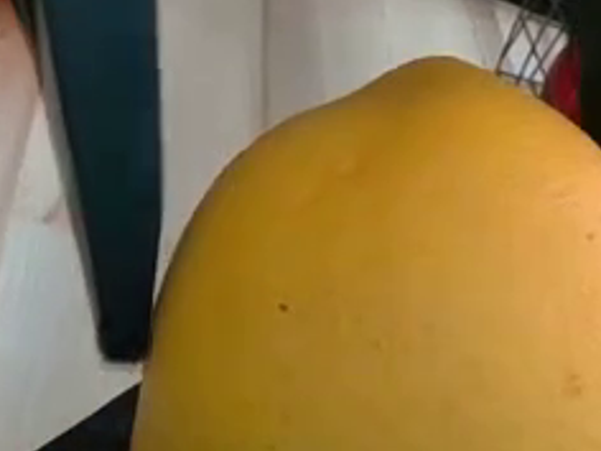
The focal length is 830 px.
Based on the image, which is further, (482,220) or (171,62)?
(171,62)

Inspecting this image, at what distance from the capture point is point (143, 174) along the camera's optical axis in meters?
0.084

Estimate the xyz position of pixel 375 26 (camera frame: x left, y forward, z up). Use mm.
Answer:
(-43, 482, 113)

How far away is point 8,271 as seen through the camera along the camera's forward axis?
28.3 cm

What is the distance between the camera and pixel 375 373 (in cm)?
6.6

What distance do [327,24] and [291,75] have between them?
58 mm

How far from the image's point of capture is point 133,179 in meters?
0.084

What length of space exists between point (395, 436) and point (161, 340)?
2.6cm

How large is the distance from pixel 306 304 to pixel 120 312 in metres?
0.022

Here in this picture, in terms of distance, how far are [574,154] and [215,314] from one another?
1.47 inches

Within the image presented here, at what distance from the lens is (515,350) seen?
0.066m

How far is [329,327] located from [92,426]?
3.4 cm

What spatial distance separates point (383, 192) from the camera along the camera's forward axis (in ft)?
0.243

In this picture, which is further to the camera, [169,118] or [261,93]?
[261,93]

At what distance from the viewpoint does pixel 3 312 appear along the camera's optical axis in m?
0.272

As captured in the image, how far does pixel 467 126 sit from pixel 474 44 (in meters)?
0.460

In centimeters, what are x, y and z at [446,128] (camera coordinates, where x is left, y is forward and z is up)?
(-1.4, 7.8, 0.9)

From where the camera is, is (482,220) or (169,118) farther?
(169,118)

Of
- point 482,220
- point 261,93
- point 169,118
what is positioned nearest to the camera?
point 482,220

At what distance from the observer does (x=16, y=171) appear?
0.312 meters

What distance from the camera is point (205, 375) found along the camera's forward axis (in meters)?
0.072

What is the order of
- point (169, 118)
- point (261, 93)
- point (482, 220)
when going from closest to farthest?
point (482, 220)
point (169, 118)
point (261, 93)

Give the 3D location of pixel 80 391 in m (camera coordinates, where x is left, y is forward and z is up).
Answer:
(0.070, 0.265, -0.053)
